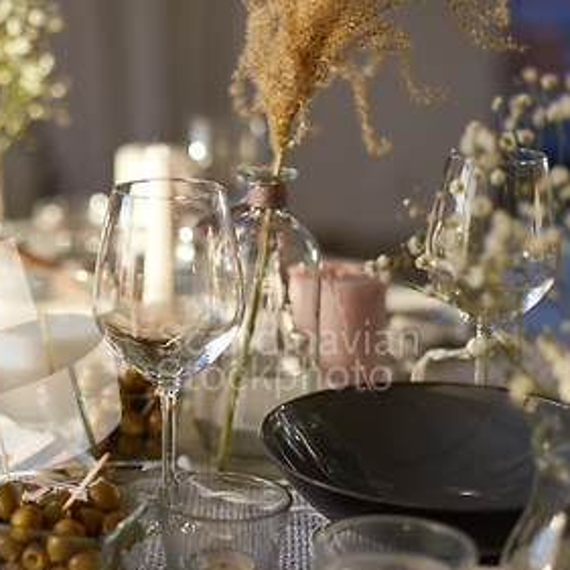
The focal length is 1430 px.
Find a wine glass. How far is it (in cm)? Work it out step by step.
Location: (167, 285)
Endpoints: (167, 179), (171, 479)
Apparent size = √((171 - 167)² + (479 - 179)²) = 300 px
Actual size ≈ 19.0 cm
Distance = focal length · actual size / apparent size = 1430 · 19.0 / 300 = 90.6 cm
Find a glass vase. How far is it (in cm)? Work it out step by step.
Location: (274, 323)
Endpoints: (242, 469), (291, 169)
Apparent size = √((291 - 242)² + (469 - 169)²) = 304 px
Actual size ≈ 22.7 cm
Distance = focal length · actual size / apparent size = 1430 · 22.7 / 304 = 106.8 cm
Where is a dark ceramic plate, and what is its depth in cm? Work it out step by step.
Location: (410, 453)
Endpoints: (260, 437), (532, 465)
Apparent size = √((532 - 260)² + (465 - 437)²) = 273 px
Actual size ≈ 18.7 cm
Distance = focal length · actual size / apparent size = 1430 · 18.7 / 273 = 98.0 cm
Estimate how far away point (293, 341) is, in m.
1.078
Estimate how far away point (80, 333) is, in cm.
118.3
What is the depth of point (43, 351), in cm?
117.1
